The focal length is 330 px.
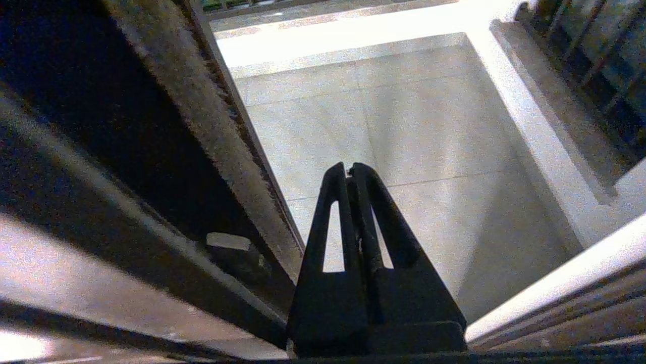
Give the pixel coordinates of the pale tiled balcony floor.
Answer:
[404,127]

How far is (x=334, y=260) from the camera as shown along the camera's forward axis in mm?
1086

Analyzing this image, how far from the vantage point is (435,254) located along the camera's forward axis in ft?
3.60
